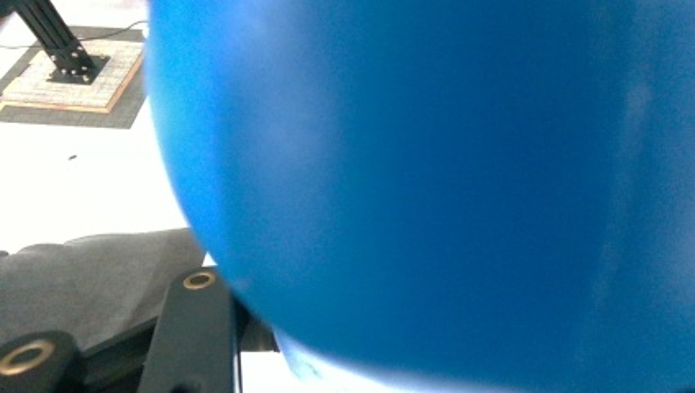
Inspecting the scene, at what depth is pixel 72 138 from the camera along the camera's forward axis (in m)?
1.267

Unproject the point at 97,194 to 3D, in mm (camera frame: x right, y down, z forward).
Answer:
(-798, -11, 1133)

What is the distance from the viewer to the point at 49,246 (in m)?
0.418

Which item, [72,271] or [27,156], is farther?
[27,156]

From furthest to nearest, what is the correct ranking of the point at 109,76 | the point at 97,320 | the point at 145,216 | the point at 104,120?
the point at 109,76, the point at 104,120, the point at 145,216, the point at 97,320

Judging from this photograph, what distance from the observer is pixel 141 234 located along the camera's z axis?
45.8 cm

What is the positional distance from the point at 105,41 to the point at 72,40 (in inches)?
8.68

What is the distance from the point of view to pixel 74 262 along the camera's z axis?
40.3 centimetres

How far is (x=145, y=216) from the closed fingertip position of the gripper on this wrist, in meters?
1.163

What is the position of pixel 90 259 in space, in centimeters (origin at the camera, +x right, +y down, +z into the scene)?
(-29.7, 7.2, 41.0)

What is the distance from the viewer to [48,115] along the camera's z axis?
1.329m

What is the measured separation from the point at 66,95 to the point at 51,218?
60.0cm

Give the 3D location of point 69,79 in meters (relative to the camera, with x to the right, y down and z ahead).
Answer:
(-1.132, -0.484, 1.444)

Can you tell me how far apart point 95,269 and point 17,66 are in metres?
1.657

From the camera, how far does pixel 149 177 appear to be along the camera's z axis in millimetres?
1177

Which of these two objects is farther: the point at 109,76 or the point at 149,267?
the point at 109,76

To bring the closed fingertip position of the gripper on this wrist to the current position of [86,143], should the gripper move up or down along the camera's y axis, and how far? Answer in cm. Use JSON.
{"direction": "up", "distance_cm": 20.1}

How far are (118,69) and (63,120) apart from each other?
32.4cm

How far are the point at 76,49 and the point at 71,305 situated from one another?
4.831 ft

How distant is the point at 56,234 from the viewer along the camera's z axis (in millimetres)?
1043

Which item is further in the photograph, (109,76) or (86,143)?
(109,76)

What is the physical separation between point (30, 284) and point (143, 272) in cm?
10.3

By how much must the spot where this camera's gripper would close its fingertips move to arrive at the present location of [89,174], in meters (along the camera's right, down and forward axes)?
(-0.866, -0.085, 1.066)

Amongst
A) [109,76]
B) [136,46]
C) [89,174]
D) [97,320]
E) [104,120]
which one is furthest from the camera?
[136,46]

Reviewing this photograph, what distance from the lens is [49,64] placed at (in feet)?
4.907

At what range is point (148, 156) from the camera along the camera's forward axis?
48.43 inches
